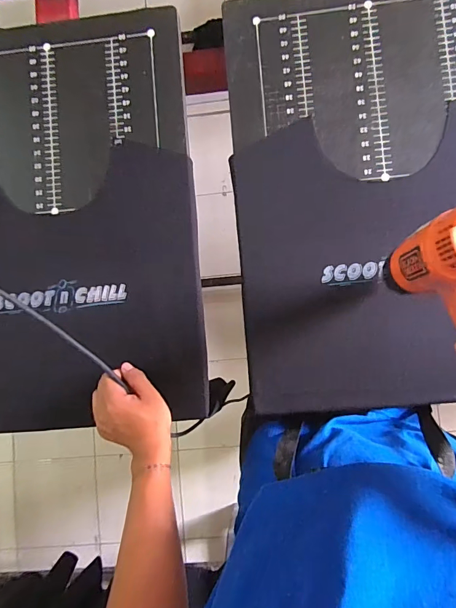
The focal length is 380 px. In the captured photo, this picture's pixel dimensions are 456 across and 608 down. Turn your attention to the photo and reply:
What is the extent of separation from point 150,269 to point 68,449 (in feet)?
4.165

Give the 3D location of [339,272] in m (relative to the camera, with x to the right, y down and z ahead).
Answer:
(0.155, -0.045, 0.515)

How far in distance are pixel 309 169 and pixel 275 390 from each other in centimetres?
31.0

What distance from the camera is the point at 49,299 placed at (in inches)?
22.70

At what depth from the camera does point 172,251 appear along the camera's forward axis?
54.9 cm

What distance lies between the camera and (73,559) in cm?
101.7

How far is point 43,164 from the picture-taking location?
1.904ft

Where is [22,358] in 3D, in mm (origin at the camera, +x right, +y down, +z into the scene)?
(-353, 92, 699)

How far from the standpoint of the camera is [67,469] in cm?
156.3

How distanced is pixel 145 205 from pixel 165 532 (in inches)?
16.46

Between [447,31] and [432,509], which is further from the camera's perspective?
[447,31]

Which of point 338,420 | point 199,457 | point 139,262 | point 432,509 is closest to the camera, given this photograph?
point 432,509

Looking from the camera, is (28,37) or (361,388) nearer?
(361,388)

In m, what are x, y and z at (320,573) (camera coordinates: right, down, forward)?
(0.064, 0.182, 0.261)

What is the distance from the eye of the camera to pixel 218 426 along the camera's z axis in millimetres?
1500

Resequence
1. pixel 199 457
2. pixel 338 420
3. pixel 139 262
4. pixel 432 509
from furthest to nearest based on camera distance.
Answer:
pixel 199 457, pixel 139 262, pixel 338 420, pixel 432 509

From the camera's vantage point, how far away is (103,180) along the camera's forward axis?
1.884 ft

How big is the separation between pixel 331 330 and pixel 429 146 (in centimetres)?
28.7

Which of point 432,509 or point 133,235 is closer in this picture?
point 432,509

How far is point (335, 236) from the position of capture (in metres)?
0.518

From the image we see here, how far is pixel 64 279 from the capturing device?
22.62 inches

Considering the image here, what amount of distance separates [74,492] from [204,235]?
48.73 inches

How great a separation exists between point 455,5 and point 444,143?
0.200 m
